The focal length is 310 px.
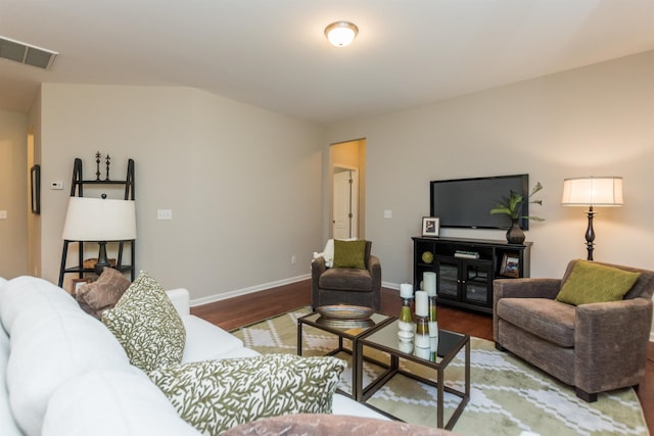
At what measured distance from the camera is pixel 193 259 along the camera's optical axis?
143 inches

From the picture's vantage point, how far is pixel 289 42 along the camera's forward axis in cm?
253

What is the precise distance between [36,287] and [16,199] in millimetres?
4469

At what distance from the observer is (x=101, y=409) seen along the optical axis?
48 centimetres

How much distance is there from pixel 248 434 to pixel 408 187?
4.02 meters

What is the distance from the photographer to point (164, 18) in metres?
2.22

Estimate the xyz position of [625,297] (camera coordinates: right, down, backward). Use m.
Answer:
(1.96, 0.52, -2.03)

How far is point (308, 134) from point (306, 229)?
60.1 inches

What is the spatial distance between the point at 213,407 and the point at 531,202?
11.7 feet

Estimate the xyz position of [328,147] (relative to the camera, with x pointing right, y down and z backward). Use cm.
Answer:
(3, -119, -521)

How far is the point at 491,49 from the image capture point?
2.67 meters

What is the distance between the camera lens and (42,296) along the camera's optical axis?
1.02 metres

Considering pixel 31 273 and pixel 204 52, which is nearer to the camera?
pixel 204 52

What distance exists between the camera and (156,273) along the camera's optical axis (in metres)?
3.51

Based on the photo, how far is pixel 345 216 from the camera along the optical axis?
20.7 ft

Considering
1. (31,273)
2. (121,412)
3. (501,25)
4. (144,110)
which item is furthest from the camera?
(31,273)

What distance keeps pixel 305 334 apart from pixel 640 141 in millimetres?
3411

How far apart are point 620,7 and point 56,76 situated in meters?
4.82

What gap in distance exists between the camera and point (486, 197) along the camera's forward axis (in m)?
3.55

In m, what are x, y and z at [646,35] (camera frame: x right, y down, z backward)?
(2.52, -1.45, -2.45)

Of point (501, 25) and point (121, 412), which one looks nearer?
point (121, 412)

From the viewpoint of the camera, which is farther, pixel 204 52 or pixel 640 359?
pixel 204 52

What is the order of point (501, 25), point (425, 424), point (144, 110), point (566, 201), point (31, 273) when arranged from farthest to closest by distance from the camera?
point (31, 273) > point (144, 110) > point (566, 201) > point (501, 25) > point (425, 424)
